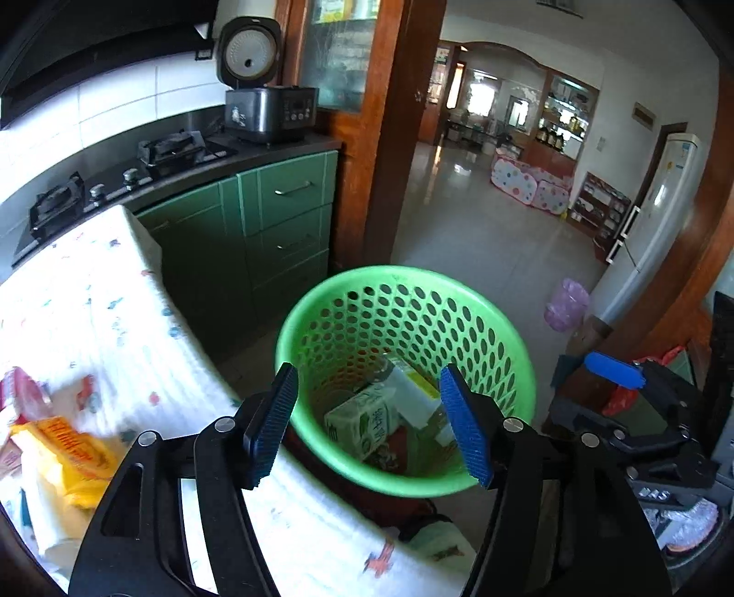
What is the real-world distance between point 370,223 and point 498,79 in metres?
4.891

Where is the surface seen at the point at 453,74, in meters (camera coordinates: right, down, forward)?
(1.541, -4.052, 3.825)

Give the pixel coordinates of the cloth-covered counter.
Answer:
(92, 312)

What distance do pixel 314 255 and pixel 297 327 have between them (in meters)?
0.889

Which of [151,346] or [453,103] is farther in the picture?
[453,103]

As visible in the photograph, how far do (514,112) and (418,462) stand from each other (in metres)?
5.421

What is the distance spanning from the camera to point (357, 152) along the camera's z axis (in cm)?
90.7

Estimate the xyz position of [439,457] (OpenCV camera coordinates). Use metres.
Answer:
(0.090, 0.205, 0.312)

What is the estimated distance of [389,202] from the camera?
1128mm

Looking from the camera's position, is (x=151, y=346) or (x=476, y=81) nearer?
(x=151, y=346)

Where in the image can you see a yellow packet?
(69, 448)

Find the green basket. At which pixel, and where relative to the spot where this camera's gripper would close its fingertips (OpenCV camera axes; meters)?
(514, 340), offset (0.170, 0.017, 0.168)

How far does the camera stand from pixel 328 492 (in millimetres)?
154

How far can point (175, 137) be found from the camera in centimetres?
64.1

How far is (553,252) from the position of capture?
2224 millimetres

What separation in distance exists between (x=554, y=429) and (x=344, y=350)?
112.1 cm

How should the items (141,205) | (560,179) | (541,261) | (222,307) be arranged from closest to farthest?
(141,205) < (222,307) < (541,261) < (560,179)

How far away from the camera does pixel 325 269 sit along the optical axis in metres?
1.234

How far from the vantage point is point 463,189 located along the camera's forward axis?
291.5 centimetres

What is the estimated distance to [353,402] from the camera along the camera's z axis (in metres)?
0.346
